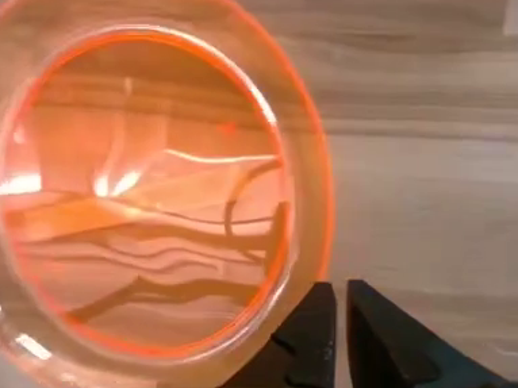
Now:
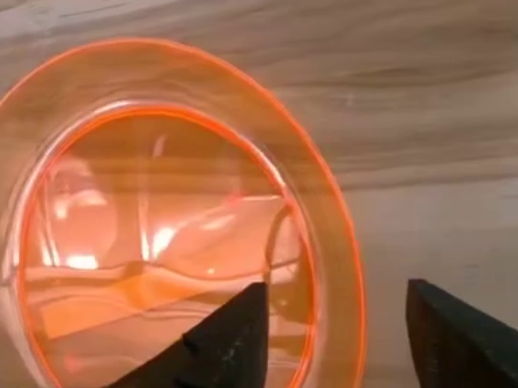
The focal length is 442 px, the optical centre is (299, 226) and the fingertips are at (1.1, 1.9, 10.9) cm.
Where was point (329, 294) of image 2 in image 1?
[303, 221]
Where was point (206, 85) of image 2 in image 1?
[213, 22]
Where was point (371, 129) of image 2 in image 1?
[356, 83]
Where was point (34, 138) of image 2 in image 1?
[33, 47]
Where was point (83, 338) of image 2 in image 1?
[65, 243]
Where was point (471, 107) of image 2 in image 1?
[438, 76]
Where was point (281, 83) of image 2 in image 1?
[284, 31]
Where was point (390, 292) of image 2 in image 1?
[354, 224]
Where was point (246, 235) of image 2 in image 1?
[234, 163]
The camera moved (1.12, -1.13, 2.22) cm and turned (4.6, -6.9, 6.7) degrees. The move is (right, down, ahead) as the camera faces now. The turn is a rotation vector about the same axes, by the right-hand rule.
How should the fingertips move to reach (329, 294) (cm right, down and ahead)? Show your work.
Same point in image 1: (303, 221)
Lens distortion: small
With the camera's turn undone = (303, 221) rotated by (-4.6, 6.9, -6.7) degrees = (358, 253)
Shift in y = 253 − 294 = -41 px
Pixels from centre = 253 − 226 = 27 px
Depth = (focal length × move down − pixels from centre × move ahead) / shift = (442 × (-1.13) − 27 × 2.22) / (-41) = (-499.46 − 59.94) / (-41) = -559.4 / (-41) = 13.6 cm
Right of the camera = (x − centre x) × depth / focal length = (329 − 299) × 13.6 / 442 = 0.9 cm
Down from the camera = (y − centre y) × depth / focal length = (294 − 226) × 13.6 / 442 = 2.1 cm
From the fingertips = (right, down, depth) − fingertips = (0.9, 2.1, 13.6) − (1.1, 1.9, 10.9) = (-0.2, 0.2, 2.7) cm
Would the fingertips close on that exact spot? no
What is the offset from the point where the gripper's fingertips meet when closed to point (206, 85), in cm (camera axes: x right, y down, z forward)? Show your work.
Same point in image 1: (213, 22)
Lens distortion: small
With the camera's turn undone = (213, 22) rotated by (-4.6, 6.9, -6.7) degrees = (249, 75)
Shift in x = 249 − 206 = 43 px
Pixels from centre = 249 − 299 = -50 px
Depth = (focal length × move right − pixels from centre × move ahead) / shift = (442 × 1.12 − (-50) × 2.22) / 43 = (495.04 − (-111)) / 43 = 606.04 / 43 = 14.1 cm
Right of the camera = (x − centre x) × depth / focal length = (206 − 299) × 14.1 / 442 = -3.0 cm
Down from the camera = (y − centre y) × depth / focal length = (85 − 226) × 14.1 / 442 = -4.5 cm
From the fingertips = (right, down, depth) − fingertips = (-3.0, -4.5, 14.1) − (1.1, 1.9, 10.9) = (-4.1, -6.4, 3.2) cm
Would the fingertips close on that exact spot? no
